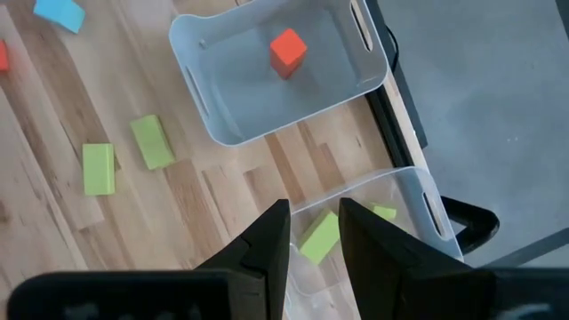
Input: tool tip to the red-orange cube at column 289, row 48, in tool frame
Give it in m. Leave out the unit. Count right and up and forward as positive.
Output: -0.012, 0.060, 0.233
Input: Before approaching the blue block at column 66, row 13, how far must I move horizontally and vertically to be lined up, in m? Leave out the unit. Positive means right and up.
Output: -0.268, 0.098
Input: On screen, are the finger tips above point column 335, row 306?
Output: yes
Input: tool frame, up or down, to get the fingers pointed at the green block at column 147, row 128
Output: down
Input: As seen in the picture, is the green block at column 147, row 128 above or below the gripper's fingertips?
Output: above
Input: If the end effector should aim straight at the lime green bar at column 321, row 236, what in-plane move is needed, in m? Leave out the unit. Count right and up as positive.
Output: 0.026, -0.153
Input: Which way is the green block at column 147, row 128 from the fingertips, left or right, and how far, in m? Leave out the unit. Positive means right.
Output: -0.186
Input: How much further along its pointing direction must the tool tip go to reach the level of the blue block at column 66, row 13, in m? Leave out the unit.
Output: 0.268
